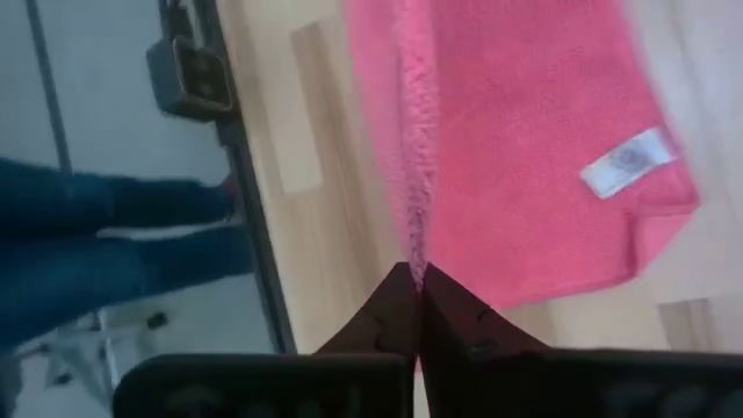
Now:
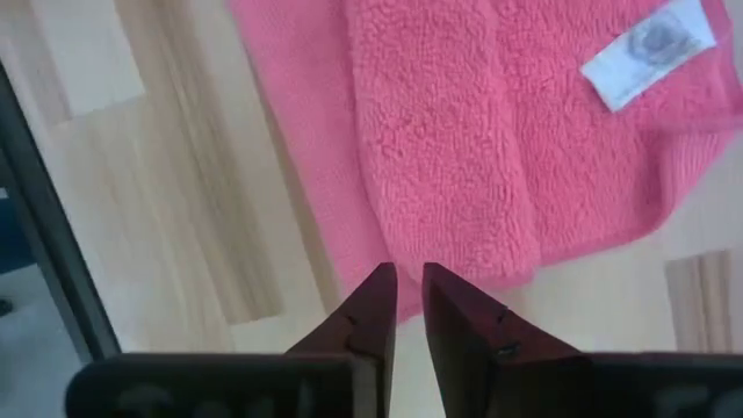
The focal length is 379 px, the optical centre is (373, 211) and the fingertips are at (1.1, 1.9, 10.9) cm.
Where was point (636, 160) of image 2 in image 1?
[619, 231]
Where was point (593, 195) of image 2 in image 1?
[588, 253]
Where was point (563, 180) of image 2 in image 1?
[567, 243]
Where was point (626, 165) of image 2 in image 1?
[612, 234]
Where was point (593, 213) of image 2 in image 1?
[588, 265]
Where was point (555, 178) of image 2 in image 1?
[561, 241]
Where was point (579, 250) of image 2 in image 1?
[577, 289]
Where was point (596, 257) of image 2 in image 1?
[592, 295]
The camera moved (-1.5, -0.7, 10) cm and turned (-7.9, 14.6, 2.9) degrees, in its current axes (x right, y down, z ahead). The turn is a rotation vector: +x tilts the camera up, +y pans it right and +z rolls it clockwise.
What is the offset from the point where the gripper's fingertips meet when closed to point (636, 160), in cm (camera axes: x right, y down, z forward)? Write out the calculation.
Match in image 1: (619, 231)
Lens distortion: small
With the camera's turn undone = (619, 231) rotated by (7.9, -14.6, -2.9) degrees = (499, 170)
Shift in x = 499 - 636 = -137 px
Pixels from centre = 499 - 373 = 126 px
Depth = (focal length * move right - pixels from centre * move ahead) / shift = (379 * (-1.5) - 126 * 10) / (-137) = (-568.5 - 1260) / (-137) = -1828.5 / (-137) = 13.3 cm
Right of the camera = (x - centre x) * depth / focal length = (636 - 373) * 13.3 / 379 = 9.2 cm
Down from the camera = (y - centre y) * depth / focal length = (160 - 211) * 13.3 / 379 = -1.8 cm
Offset = (right, down, depth) - fingertips = (9.2, -1.8, 13.3) - (1.1, 1.9, 10.9) = (8.1, -3.7, 2.4) cm
Would closing now pinch that exact spot? no
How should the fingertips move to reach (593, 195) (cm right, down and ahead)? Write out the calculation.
Match in image 1: (588, 253)
Lens distortion: small
With the camera's turn undone = (588, 253) rotated by (7.9, -14.6, -2.9) degrees = (474, 191)
Shift in x = 474 - 593 = -119 px
Pixels from centre = 474 - 373 = 101 px
Depth = (focal length * move right - pixels from centre * move ahead) / shift = (379 * (-1.5) - 101 * 10) / (-119) = (-568.5 - 1010) / (-119) = -1578.5 / (-119) = 13.3 cm
Right of the camera = (x - centre x) * depth / focal length = (593 - 373) * 13.3 / 379 = 7.7 cm
Down from the camera = (y - centre y) * depth / focal length = (195 - 211) * 13.3 / 379 = -0.6 cm
Offset = (right, down, depth) - fingertips = (7.7, -0.6, 13.3) - (1.1, 1.9, 10.9) = (6.6, -2.5, 2.4) cm
Would closing now pinch that exact spot? no
